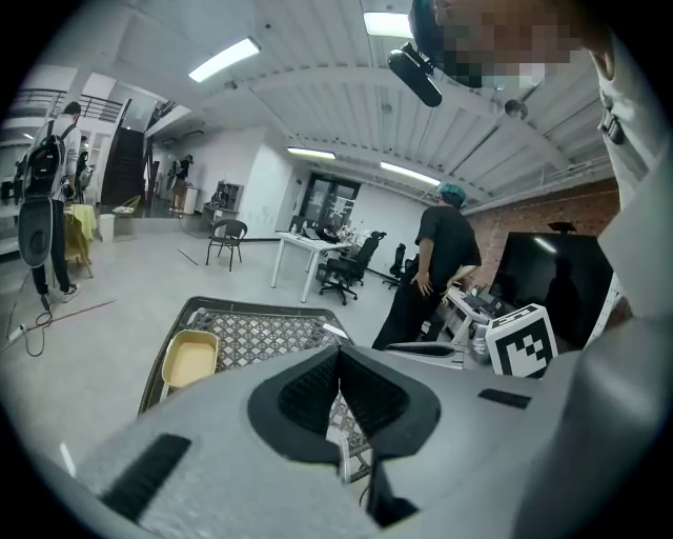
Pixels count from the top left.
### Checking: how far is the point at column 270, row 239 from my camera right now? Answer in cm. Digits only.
475.4

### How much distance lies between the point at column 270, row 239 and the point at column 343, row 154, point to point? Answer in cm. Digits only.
321.6

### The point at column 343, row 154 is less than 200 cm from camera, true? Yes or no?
No

